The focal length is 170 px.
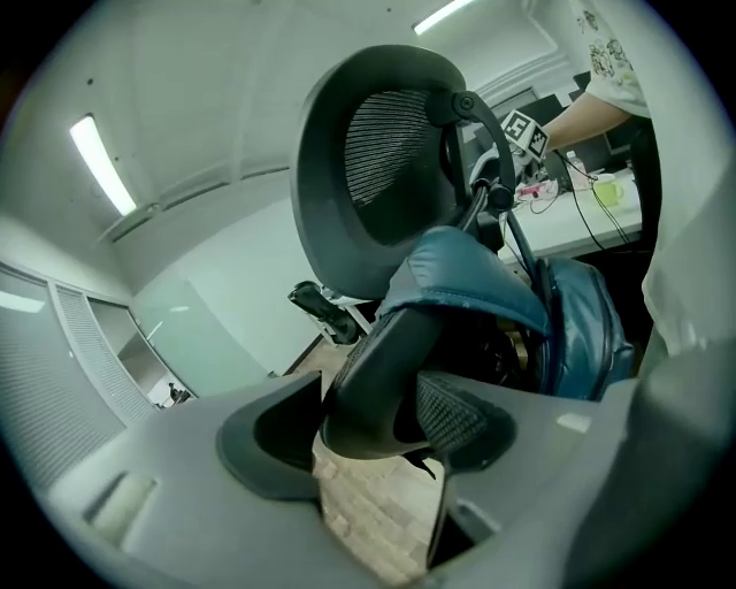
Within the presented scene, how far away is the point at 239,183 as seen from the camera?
2.35 metres

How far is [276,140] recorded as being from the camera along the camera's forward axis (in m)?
2.23

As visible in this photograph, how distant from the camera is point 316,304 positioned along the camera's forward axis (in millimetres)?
1404

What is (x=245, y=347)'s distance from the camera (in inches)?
82.91

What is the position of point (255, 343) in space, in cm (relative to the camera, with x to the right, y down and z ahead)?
(-166.8, 76.7, 221.8)

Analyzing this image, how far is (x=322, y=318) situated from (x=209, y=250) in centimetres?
210.4

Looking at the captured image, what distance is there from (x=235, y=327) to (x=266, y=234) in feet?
5.07

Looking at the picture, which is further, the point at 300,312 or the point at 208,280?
the point at 300,312

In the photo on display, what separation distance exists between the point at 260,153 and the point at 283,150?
19.32 inches

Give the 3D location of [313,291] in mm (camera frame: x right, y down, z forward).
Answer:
(-418, 4, 1246)

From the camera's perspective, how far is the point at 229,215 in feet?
7.22

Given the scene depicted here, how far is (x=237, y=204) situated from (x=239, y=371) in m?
2.63

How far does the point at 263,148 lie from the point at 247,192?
0.82m

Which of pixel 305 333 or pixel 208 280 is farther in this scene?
pixel 305 333

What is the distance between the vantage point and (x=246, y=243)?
7.649ft

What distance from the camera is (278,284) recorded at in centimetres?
258.8

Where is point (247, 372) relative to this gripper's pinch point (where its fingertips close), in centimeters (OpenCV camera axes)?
(-174.7, 110.4, 193.2)

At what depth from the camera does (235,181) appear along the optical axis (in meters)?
2.27

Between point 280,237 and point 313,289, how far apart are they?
203.8 cm

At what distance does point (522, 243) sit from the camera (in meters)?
0.22

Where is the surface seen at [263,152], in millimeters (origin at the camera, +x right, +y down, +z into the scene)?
(-1880, -2465, 2301)

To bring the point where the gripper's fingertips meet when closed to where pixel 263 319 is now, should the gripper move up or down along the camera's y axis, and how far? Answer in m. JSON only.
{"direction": "down", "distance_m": 0.372}

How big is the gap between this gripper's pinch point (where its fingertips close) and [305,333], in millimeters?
2926
